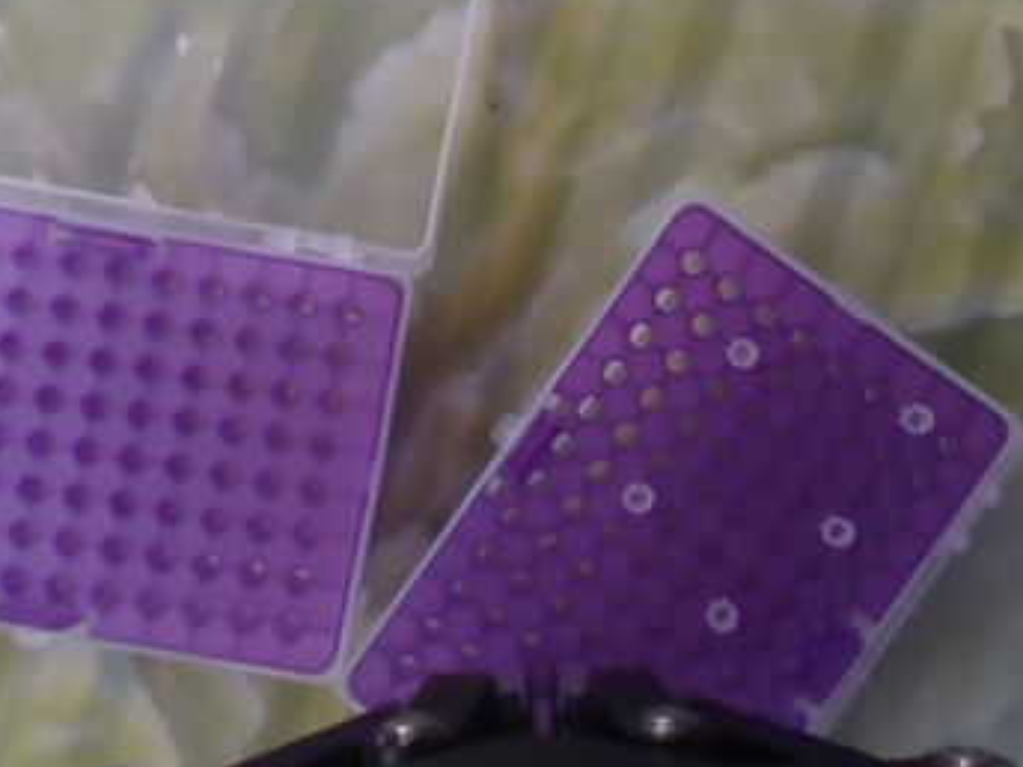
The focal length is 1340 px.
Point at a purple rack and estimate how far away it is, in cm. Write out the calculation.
Location: (75, 405)
Edges: (32, 628), (103, 233)
Size in the image = √((103 - 32)² + (628 - 233)²) = 401 px
Physical size ≈ 7.8 cm
Depth = focal length × physical size / size in the image = 1340 × 7.8 / 401 = 26.1 cm
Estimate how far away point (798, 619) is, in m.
0.26
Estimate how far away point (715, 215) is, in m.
0.27
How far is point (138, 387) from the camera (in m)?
0.26
